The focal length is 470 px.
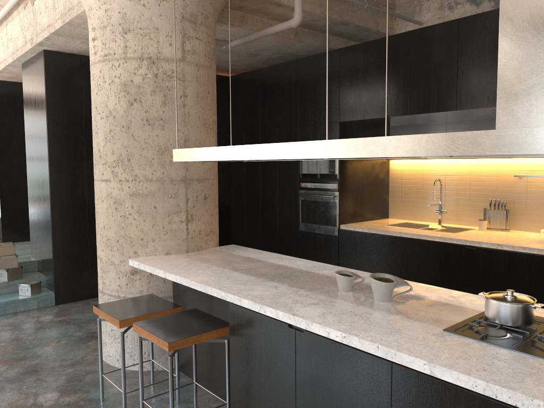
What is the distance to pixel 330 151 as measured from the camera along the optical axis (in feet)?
7.55

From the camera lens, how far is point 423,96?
4.70 metres

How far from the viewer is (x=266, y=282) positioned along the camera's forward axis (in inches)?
114

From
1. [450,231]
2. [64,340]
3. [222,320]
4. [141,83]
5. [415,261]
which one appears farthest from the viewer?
[450,231]

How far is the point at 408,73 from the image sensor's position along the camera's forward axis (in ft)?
15.8

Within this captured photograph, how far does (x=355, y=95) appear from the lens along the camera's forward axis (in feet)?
17.5

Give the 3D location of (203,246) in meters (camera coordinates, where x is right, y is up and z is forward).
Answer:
(-0.58, -0.36, 4.01)

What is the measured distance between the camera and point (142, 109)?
12.1ft

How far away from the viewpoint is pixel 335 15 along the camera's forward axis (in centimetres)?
532

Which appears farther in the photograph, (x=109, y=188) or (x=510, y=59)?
(x=109, y=188)

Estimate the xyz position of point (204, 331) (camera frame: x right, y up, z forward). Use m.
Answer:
(-0.40, -0.75, 2.77)

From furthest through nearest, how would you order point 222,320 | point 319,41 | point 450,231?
1. point 319,41
2. point 450,231
3. point 222,320

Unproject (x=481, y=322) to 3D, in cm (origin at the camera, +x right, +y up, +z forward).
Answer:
(95, -54, 213)

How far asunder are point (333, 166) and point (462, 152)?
3.87 metres

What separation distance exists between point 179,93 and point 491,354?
115 inches

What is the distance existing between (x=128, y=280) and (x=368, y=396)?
2.44 metres

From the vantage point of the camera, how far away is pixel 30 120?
19.7 ft

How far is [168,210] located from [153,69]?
1.10 metres

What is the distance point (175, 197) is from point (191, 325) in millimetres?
1264

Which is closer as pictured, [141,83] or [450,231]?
[141,83]

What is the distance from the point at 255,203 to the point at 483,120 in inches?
125

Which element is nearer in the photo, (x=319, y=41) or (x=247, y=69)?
(x=319, y=41)

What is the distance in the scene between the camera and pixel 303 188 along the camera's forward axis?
6.06 m
